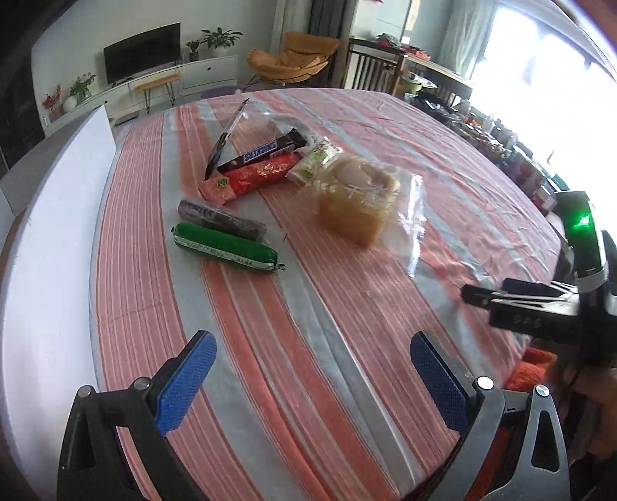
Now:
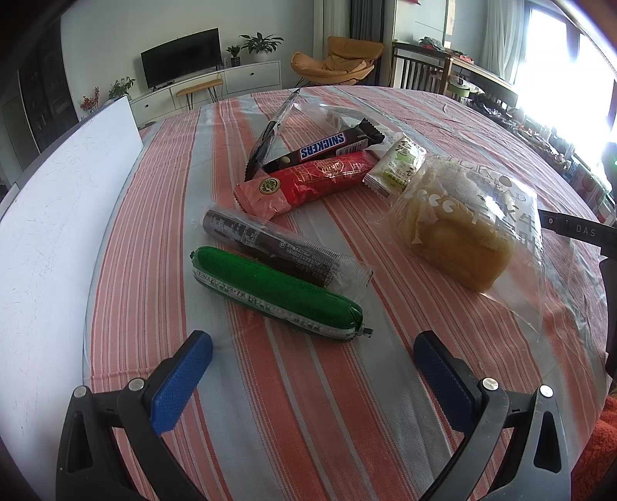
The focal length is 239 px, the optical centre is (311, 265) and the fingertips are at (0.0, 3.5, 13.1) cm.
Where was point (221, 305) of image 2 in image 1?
[193, 258]
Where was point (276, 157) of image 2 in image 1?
[227, 161]
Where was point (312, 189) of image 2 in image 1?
[250, 184]
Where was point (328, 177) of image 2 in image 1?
[261, 175]
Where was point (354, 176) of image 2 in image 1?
[280, 173]
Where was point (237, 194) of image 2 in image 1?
[200, 189]
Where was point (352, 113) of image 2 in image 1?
[288, 120]
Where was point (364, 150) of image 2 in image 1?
[292, 152]
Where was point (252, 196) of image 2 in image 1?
[211, 189]
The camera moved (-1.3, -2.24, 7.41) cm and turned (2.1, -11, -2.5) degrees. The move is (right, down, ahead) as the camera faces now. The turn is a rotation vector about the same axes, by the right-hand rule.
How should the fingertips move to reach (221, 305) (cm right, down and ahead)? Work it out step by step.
Match in image 1: (193, 258)
Lens distortion: too large to triangulate
Estimated depth ≈ 11.9 cm
Right of the camera ≈ -4.8 cm
Down from the camera ≈ 2.1 cm
Offset = (right, down, depth) - fingertips = (-4.8, 2.1, 11.9) - (0.0, 3.5, 13.1) = (-4.8, -1.4, -1.2) cm
Is that point where the fingertips would close? maybe
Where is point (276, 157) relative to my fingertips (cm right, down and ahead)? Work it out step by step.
Match in image 1: (227, 161)
Lens distortion: too large to triangulate
Estimated depth ≈ 20.6 cm
Right of the camera ≈ -3.3 cm
Down from the camera ≈ -10.1 cm
Offset = (right, down, depth) - fingertips = (-3.3, -10.1, 20.6) - (0.0, 3.5, 13.1) = (-3.3, -13.6, 7.5) cm
Is that point where the fingertips would close? no
